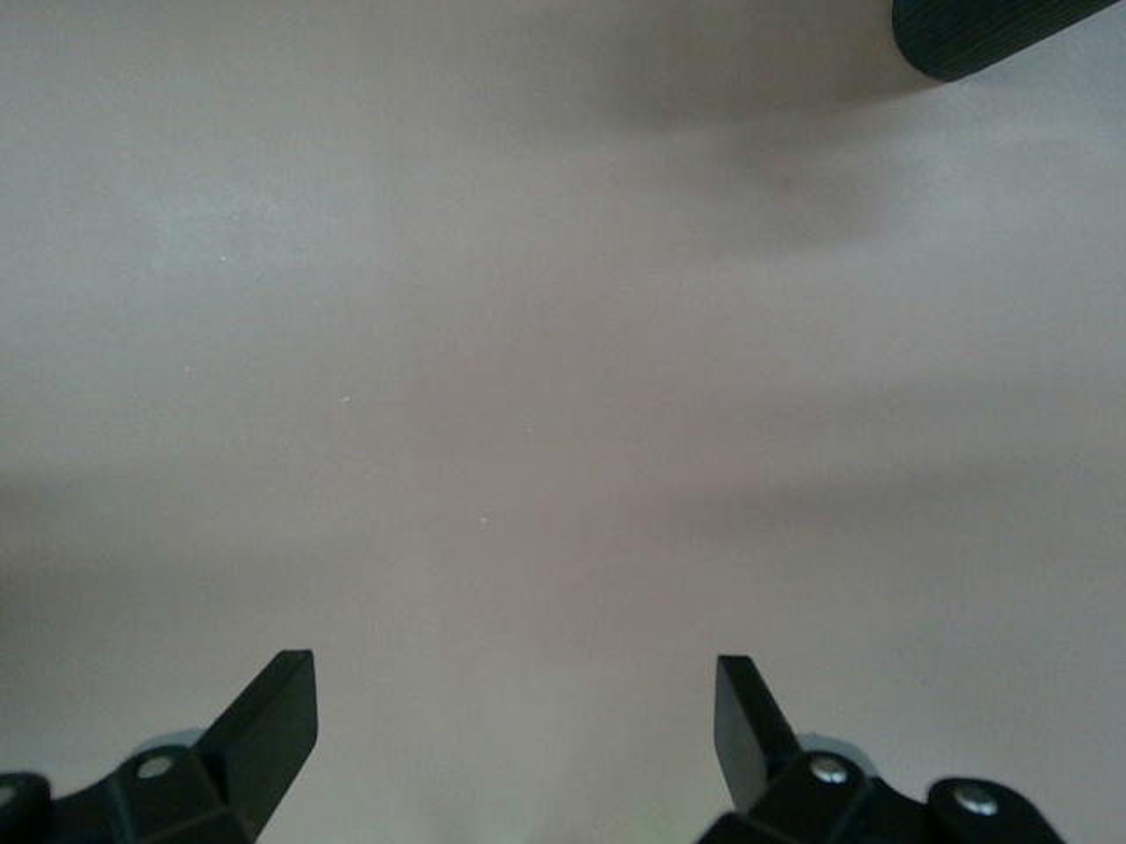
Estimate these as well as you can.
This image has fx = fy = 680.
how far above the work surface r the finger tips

I'd estimate 40.6 centimeters.

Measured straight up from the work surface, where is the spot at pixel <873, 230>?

It's 0.0 centimeters up.

